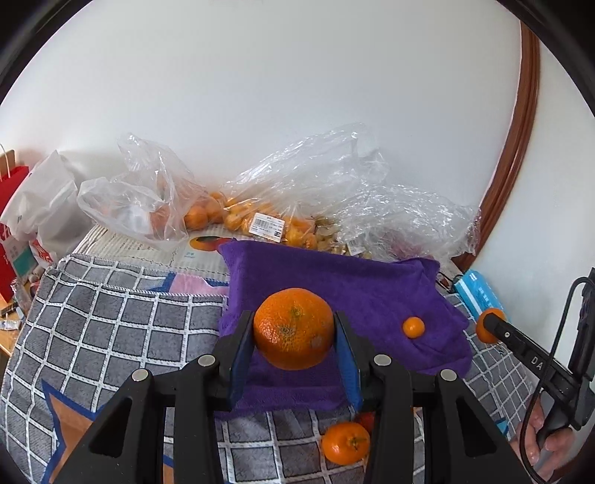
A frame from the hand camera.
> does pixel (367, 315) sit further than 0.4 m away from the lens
No.
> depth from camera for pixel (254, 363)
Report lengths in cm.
The camera is 17.8 cm from pixel (254, 363).
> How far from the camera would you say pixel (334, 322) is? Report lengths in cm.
10.6 cm.
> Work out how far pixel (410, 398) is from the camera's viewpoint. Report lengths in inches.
Close to 2.1 in.
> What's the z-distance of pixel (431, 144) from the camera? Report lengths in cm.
Maybe 41.4 cm.
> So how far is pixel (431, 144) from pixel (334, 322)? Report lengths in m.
It's about 0.525 m.
